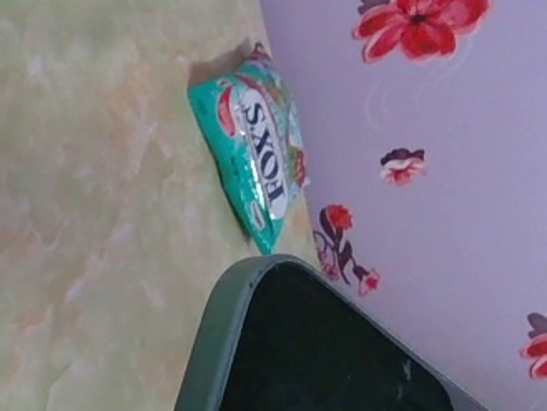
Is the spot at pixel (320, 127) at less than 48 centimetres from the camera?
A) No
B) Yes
A) No
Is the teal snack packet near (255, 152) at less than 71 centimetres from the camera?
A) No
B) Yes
B) Yes
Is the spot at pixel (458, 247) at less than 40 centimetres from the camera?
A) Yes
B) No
B) No
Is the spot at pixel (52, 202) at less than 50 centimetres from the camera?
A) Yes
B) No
A) Yes
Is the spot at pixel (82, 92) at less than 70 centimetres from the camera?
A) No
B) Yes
B) Yes
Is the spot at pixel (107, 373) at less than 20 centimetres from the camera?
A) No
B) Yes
A) No
